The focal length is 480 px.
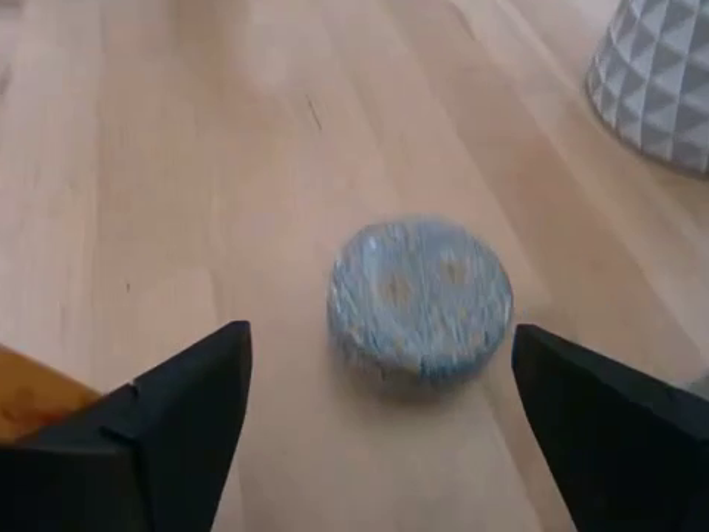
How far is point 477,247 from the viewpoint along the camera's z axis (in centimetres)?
17.7

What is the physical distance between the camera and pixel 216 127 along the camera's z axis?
0.255 m

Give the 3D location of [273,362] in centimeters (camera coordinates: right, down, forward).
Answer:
(-3.1, 3.7, 18.6)

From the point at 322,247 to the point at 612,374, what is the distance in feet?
0.492

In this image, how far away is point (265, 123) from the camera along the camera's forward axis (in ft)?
0.851

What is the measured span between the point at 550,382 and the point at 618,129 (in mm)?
233

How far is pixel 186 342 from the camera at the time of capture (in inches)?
7.37

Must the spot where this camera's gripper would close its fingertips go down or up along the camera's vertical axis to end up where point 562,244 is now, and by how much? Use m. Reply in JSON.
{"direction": "up", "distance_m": 0.028}

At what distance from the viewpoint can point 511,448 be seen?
175 millimetres

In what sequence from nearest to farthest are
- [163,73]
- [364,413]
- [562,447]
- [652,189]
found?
1. [562,447]
2. [364,413]
3. [652,189]
4. [163,73]

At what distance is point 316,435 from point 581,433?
0.355 feet

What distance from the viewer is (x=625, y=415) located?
0.072 metres

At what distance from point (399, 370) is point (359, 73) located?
0.670ft

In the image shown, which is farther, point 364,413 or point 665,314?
point 665,314

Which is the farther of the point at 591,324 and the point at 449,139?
the point at 449,139

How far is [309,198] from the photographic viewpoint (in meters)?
0.232

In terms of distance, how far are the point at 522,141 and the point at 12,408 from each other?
258mm

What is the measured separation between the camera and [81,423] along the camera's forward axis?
6.2cm

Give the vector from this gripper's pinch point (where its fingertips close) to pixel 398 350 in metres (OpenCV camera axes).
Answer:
(0.006, 0.009, 0.043)

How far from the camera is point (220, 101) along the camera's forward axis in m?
0.267

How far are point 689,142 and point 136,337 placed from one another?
279 millimetres

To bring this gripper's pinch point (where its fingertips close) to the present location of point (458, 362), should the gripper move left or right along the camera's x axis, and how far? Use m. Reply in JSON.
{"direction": "right", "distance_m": 0.025}

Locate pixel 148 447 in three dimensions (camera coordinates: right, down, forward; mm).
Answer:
(-26, 23, 61)

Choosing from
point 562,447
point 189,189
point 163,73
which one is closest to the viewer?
point 562,447

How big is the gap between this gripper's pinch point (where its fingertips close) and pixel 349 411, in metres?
0.078

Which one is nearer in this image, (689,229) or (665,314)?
(665,314)

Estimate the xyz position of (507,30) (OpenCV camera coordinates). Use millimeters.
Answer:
(105, -162, 330)
